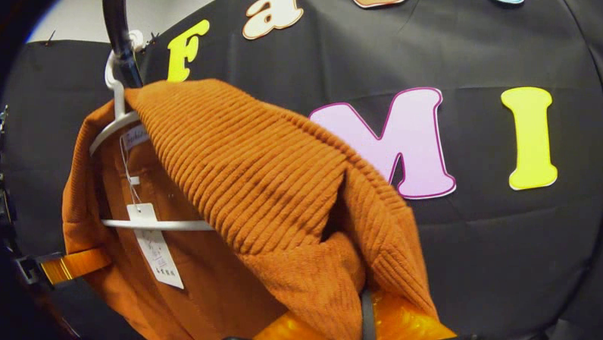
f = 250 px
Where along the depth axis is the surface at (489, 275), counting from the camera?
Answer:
44.4 centimetres
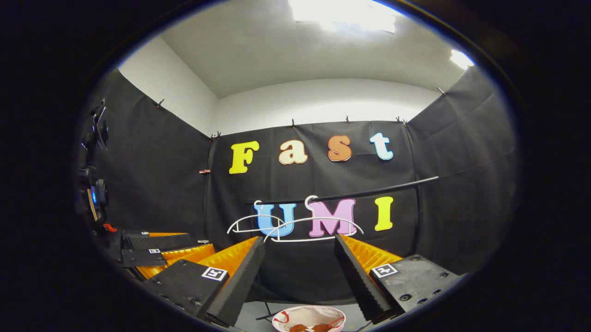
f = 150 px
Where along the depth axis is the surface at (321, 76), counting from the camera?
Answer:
192.7 centimetres
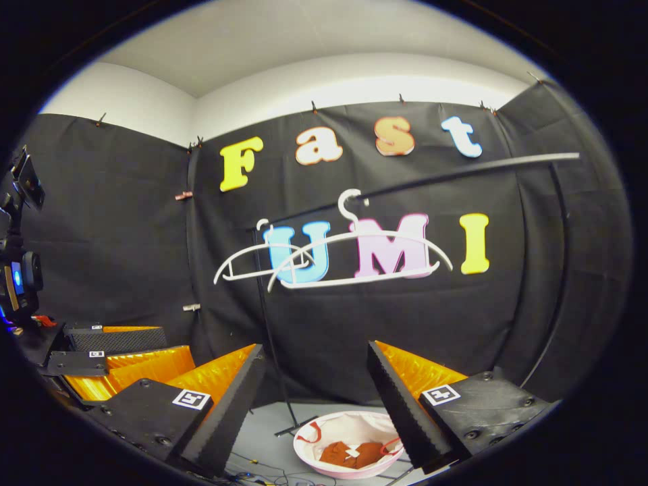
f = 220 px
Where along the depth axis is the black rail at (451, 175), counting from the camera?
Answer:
25.7 centimetres
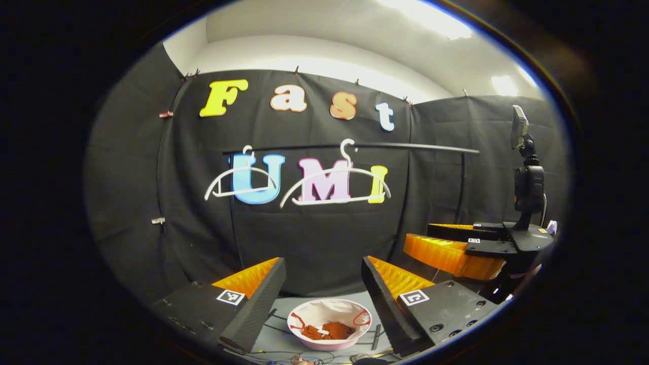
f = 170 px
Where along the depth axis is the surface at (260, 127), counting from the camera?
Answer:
84.1 centimetres
